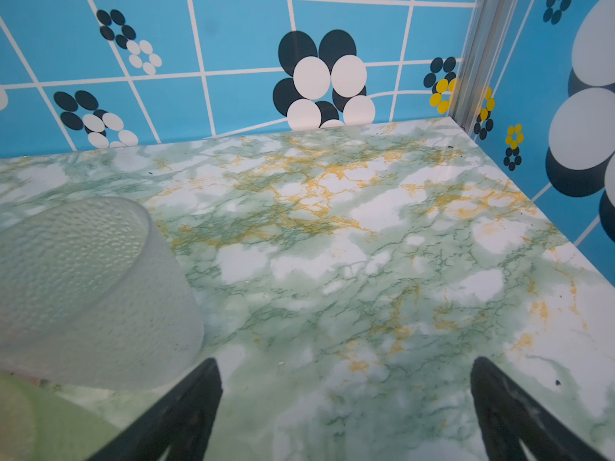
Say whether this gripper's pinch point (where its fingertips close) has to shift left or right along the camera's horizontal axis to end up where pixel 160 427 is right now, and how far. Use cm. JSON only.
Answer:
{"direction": "left", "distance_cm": 4.9}

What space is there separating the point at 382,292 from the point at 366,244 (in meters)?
0.050

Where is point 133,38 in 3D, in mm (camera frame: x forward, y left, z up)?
(358, 216, 229)

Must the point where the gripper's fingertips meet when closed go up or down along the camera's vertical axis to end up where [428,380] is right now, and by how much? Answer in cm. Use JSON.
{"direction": "down", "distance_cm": 4.4}

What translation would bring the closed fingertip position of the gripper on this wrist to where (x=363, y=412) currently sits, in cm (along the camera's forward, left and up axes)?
(6.2, -2.2, -5.6)

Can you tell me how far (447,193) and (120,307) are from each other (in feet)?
0.944

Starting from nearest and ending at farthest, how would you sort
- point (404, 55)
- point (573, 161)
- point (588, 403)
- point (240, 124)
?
point (588, 403), point (573, 161), point (404, 55), point (240, 124)

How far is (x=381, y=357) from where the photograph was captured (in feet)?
0.572

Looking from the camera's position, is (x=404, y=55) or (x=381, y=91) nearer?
(x=404, y=55)

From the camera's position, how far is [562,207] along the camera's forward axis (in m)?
0.266

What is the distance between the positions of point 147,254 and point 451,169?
0.313m

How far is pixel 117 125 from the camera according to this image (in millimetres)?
428

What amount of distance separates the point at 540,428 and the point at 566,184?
33.0cm

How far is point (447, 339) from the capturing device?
0.573 ft

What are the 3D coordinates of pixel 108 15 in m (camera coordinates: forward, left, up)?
(0.343, 0.235, 0.242)

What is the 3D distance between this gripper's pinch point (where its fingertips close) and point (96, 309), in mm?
97

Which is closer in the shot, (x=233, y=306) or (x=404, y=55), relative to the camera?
(x=233, y=306)

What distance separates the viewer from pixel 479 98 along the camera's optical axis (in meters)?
0.377

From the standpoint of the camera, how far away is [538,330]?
0.168 metres

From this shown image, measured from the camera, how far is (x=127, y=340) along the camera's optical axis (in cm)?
13.3

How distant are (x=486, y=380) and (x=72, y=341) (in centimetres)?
15.0

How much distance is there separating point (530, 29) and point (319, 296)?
40.0cm

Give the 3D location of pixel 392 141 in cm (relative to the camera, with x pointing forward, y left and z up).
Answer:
(35.1, -12.3, 11.9)

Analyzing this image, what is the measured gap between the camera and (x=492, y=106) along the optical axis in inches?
14.11

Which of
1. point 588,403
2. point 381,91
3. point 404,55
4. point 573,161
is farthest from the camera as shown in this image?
point 381,91

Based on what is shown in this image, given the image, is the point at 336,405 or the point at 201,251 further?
the point at 201,251

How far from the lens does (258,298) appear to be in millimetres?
217
